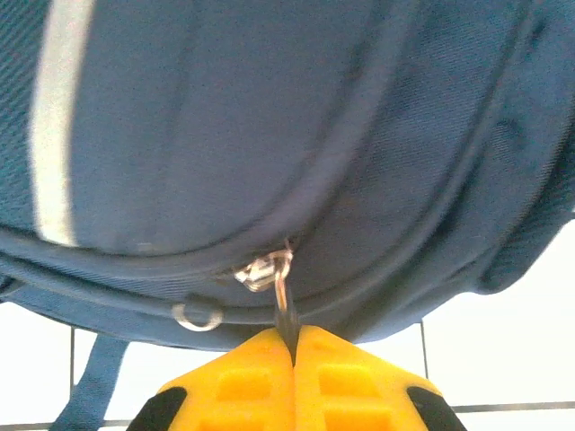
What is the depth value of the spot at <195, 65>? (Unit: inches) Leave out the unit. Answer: 2.5
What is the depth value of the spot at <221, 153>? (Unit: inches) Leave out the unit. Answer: 2.9
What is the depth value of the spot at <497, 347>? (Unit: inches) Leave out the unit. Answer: 7.5
